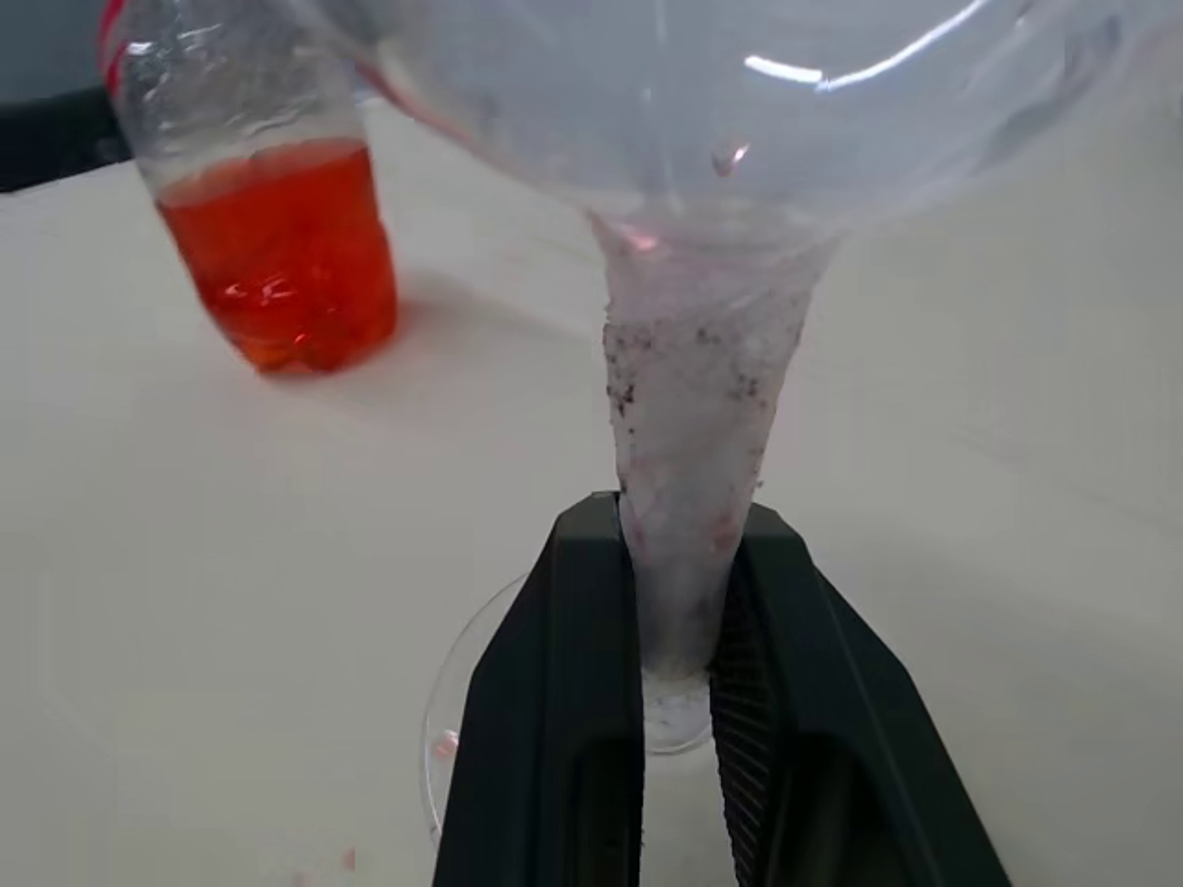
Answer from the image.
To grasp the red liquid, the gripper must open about 66mm.
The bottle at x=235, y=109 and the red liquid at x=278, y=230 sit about 37mm from each other.
